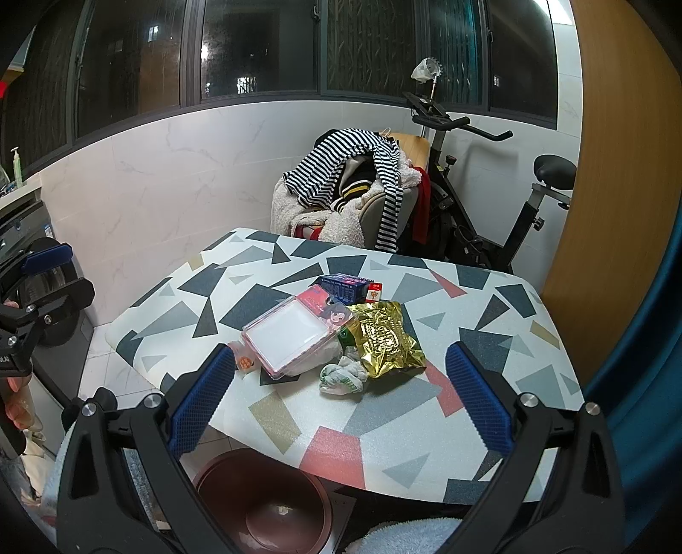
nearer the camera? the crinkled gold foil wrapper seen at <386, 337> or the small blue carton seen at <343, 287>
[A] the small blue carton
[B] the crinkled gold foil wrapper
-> [B]
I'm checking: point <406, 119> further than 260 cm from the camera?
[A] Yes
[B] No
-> [B]
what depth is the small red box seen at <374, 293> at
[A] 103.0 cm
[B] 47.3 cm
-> [B]
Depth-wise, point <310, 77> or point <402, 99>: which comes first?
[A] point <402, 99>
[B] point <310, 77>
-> [B]
